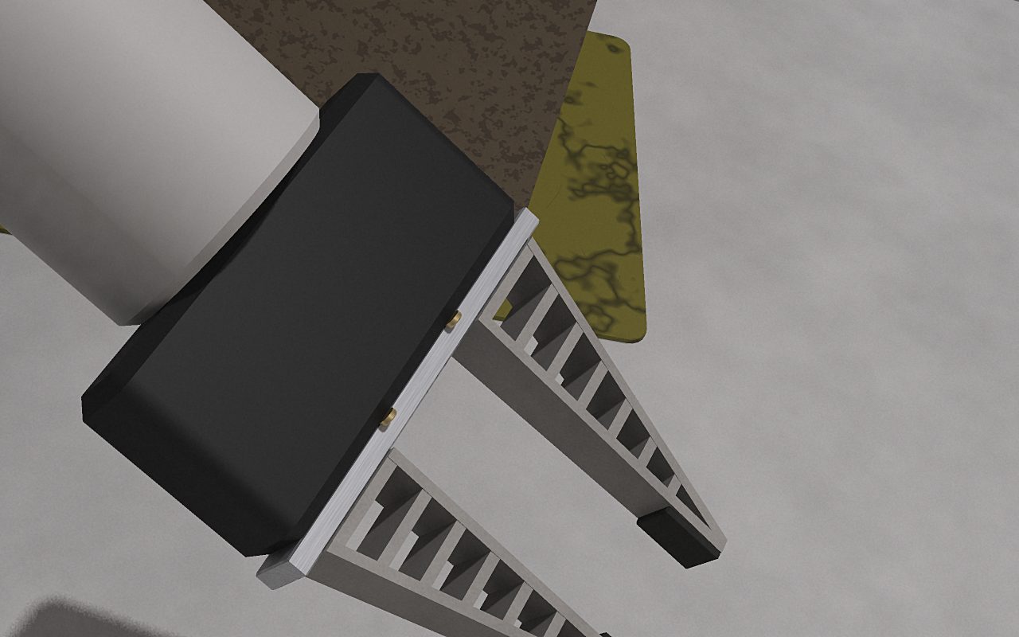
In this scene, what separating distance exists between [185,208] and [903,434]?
40.8 cm

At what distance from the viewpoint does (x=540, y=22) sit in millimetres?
581

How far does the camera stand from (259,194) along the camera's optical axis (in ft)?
1.19

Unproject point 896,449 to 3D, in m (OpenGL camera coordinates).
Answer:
(0.159, -0.054, -0.678)

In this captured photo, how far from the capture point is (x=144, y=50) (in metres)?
0.36

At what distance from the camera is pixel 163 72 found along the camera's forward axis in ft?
1.17

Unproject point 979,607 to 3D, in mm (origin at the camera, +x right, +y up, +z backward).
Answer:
(179, -110, -631)

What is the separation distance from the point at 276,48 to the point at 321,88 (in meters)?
0.02

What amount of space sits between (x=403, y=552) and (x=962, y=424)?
257 millimetres

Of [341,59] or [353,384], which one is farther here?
[341,59]

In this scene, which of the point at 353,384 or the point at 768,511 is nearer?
the point at 353,384

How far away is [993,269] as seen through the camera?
773mm

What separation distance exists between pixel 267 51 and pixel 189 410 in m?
0.27

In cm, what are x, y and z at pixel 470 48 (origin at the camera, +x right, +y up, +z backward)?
(-1.4, 9.7, -59.3)

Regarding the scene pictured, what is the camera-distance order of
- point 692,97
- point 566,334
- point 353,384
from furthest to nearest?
1. point 692,97
2. point 566,334
3. point 353,384

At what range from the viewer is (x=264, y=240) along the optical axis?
1.259 feet

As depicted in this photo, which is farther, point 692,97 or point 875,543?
point 692,97

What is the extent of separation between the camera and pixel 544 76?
59.8cm

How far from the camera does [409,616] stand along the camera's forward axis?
0.40m

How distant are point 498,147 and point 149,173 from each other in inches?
11.00

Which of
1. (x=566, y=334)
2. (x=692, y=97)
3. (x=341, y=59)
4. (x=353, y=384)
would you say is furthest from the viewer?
(x=692, y=97)

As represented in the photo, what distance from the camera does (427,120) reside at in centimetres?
42.4

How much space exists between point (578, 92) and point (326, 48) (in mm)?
210
